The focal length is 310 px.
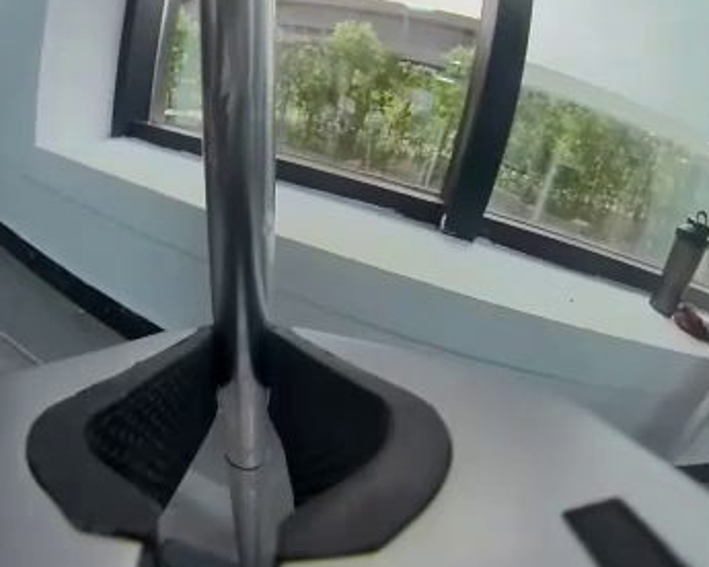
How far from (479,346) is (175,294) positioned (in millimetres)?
503

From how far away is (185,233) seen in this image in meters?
0.451

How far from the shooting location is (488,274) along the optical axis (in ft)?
1.799

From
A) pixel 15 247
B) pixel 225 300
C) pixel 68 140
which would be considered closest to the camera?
pixel 225 300

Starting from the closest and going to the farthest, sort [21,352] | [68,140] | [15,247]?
1. [21,352]
2. [68,140]
3. [15,247]

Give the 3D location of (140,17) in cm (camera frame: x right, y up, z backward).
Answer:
(-50.6, 65.8, -46.1)

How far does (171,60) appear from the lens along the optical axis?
63.7 centimetres

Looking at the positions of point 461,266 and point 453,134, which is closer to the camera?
point 461,266

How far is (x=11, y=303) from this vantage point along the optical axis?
0.470 m

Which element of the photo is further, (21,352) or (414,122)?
(414,122)

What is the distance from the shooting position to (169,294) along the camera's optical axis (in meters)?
0.517

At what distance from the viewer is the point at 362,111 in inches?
26.55

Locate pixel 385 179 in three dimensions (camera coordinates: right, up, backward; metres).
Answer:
(0.081, 0.238, -0.731)

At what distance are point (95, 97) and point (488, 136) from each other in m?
0.920

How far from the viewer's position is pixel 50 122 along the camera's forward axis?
1.314ft

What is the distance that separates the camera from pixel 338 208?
0.626m

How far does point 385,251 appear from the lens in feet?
1.652

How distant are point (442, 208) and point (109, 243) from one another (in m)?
0.695

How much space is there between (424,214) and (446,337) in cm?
30.2

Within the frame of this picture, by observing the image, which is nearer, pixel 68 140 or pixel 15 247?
pixel 68 140

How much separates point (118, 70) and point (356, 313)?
2.695 feet

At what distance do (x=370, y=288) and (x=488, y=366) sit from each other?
22.2cm

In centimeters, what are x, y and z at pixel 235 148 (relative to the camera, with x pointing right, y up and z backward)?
(-3.3, 3.8, -8.0)
